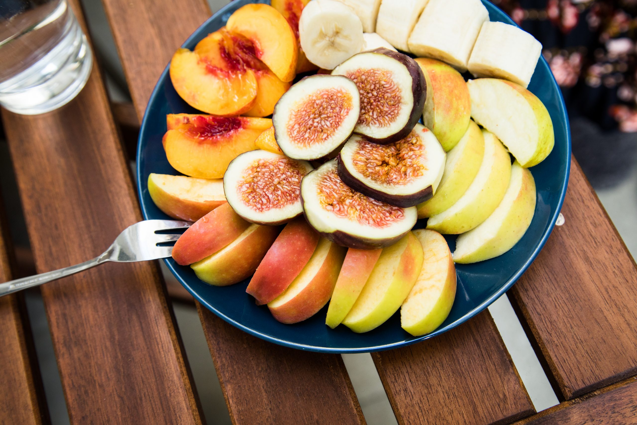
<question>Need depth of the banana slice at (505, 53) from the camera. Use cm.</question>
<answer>The depth is 29.0 cm.</answer>
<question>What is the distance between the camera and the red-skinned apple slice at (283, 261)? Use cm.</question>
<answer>26.6 cm from the camera.</answer>
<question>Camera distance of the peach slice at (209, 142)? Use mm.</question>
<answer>Estimated at 299 mm.</answer>
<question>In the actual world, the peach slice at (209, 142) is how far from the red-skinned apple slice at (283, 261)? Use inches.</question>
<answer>Approximately 3.2 in.</answer>
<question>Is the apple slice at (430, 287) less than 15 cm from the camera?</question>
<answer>No.</answer>
